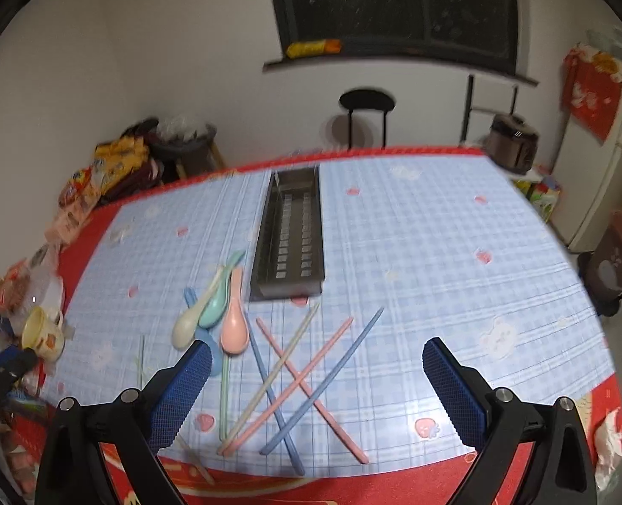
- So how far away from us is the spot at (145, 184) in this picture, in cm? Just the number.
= 83
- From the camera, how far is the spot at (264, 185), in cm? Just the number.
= 57
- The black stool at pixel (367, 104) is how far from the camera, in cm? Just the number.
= 100
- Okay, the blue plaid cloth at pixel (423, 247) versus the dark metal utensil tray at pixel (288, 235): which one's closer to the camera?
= blue plaid cloth
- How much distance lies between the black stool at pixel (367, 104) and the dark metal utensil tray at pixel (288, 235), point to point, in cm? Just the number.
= 88
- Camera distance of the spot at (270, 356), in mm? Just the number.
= 303
